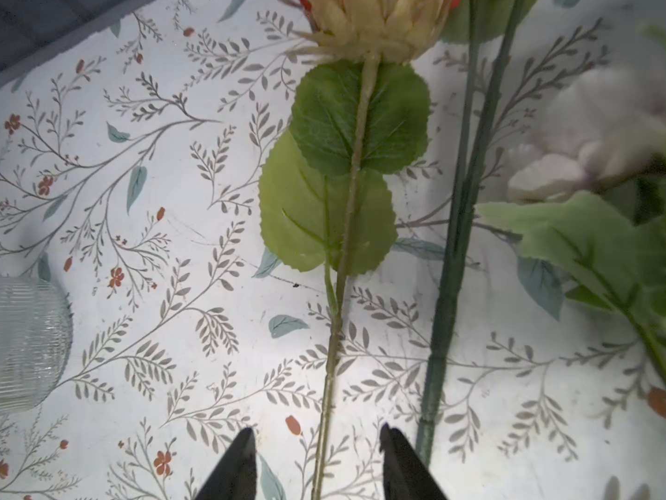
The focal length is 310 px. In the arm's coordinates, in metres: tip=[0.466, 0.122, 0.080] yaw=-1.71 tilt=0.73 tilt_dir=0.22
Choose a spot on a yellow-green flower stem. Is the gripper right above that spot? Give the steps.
Yellow-green flower stem: pixel (370, 66)
Where the gripper would land: (356, 402)
Offset right in the image ~ 0.018 m
Offset up in the image ~ 0.146 m
Image right, in the arm's axes = (cos(yaw), sin(yaw)) = (cos(-1.71), sin(-1.71)) = (-0.139, -0.990)
Image up, in the arm's axes = (-sin(yaw), cos(yaw)) = (0.990, -0.139)
Move = offset right * image right + offset up * image up = 0.018 * (-0.139, -0.990) + 0.146 * (0.990, -0.139) = (0.142, -0.038) m
New position = tip + move = (0.466, 0.122) + (0.142, -0.038) = (0.608, 0.084) m
Length of the move = sqrt(0.142**2 + (-0.038)**2) = 0.147 m
Lined up (within 0.02 m)? 0.147 >= 0.02, so no
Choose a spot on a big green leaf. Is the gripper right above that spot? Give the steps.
Big green leaf: pixel (326, 103)
Where the gripper would land: (356, 402)
Offset right in the image ~ -0.005 m
Offset up in the image ~ 0.136 m
Image right, in the arm's axes = (cos(yaw), sin(yaw)) = (cos(-1.71), sin(-1.71)) = (-0.139, -0.990)
Image up, in the arm's axes = (-sin(yaw), cos(yaw)) = (0.990, -0.139)
Move = offset right * image right + offset up * image up = -0.005 * (-0.139, -0.990) + 0.136 * (0.990, -0.139) = (0.135, -0.014) m
New position = tip + move = (0.466, 0.122) + (0.135, -0.014) = (0.601, 0.108) m
Length of the move = sqrt(0.135**2 + (-0.014)**2) = 0.136 m
Lined up (within 0.02 m)? 0.136 >= 0.02, so no
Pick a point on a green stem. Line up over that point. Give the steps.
Green stem: pixel (465, 190)
Where the gripper would land: (356, 402)
Offset right in the image ~ 0.055 m
Offset up in the image ~ 0.086 m
Image right, in the arm's axes = (cos(yaw), sin(yaw)) = (cos(-1.71), sin(-1.71)) = (-0.139, -0.990)
Image up, in the arm's axes = (-sin(yaw), cos(yaw)) = (0.990, -0.139)
Move = offset right * image right + offset up * image up = 0.055 * (-0.139, -0.990) + 0.086 * (0.990, -0.139) = (0.077, -0.066) m
New position = tip + move = (0.466, 0.122) + (0.077, -0.066) = (0.543, 0.056) m
Length of the move = sqrt(0.077**2 + (-0.066)**2) = 0.101 m
Lined up to begin with (within 0.02 m)? 0.101 >= 0.02, so no
